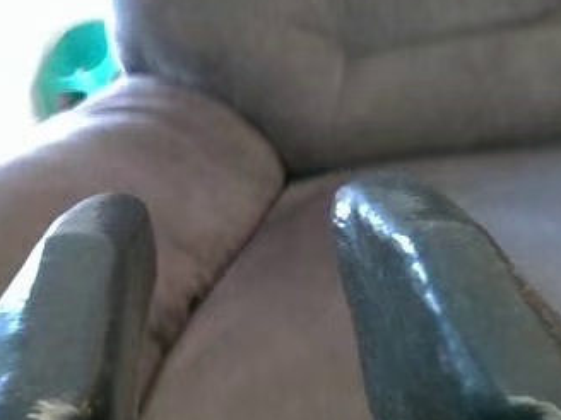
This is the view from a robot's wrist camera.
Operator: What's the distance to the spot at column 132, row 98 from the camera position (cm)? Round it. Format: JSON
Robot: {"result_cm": 76}
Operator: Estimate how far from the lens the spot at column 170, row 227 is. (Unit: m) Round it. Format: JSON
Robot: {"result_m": 0.54}
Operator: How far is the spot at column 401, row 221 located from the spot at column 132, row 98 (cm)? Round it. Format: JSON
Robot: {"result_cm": 71}
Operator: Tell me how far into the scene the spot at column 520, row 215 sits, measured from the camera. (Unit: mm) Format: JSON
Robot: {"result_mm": 532}
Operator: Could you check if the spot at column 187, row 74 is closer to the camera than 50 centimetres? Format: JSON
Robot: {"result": false}
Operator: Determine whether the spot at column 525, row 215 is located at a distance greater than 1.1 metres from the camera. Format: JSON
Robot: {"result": false}
